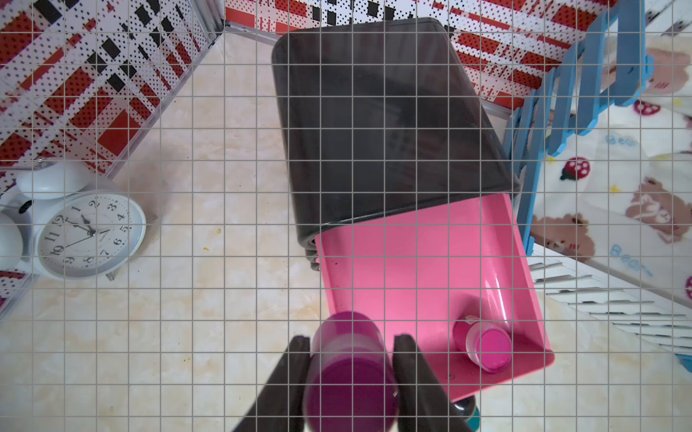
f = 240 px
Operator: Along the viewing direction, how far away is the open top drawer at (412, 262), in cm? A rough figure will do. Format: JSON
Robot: {"estimate_cm": 23}
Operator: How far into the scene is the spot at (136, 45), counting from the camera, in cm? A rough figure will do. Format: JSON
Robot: {"estimate_cm": 41}
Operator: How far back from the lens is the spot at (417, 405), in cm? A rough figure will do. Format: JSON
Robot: {"estimate_cm": 6}
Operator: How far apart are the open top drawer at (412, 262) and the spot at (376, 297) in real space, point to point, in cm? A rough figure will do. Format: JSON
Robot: {"estimate_cm": 4}
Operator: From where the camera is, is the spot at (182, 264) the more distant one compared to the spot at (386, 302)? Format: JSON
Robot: {"estimate": true}
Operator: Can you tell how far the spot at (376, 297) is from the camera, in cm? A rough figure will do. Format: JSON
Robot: {"estimate_cm": 22}
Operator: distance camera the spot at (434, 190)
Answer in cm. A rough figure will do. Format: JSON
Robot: {"estimate_cm": 19}
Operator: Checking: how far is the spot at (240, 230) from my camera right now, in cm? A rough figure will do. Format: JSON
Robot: {"estimate_cm": 36}
